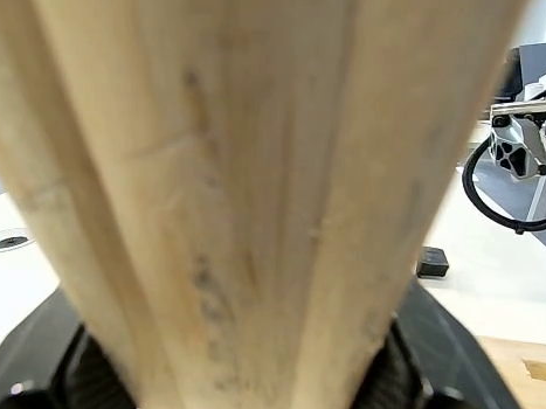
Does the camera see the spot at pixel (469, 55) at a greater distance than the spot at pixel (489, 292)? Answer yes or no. no
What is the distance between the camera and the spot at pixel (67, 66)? 3.1 cm
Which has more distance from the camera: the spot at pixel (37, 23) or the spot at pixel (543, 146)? the spot at pixel (543, 146)
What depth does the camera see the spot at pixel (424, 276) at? 33.1 cm
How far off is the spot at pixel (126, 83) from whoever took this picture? 3.1 cm
